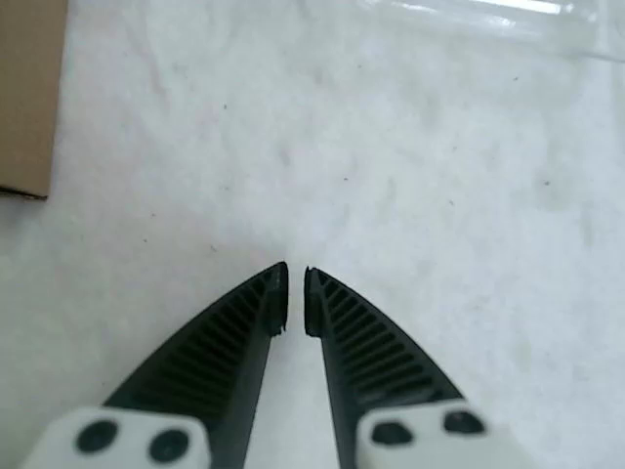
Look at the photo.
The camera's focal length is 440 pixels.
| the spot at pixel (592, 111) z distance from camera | 21 cm. |
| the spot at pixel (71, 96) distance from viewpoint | 18 cm. |
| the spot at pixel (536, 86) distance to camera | 21 cm. |
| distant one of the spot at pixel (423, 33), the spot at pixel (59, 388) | The spot at pixel (423, 33). |
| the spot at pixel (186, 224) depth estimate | 18 cm. |
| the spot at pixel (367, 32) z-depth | 20 cm. |
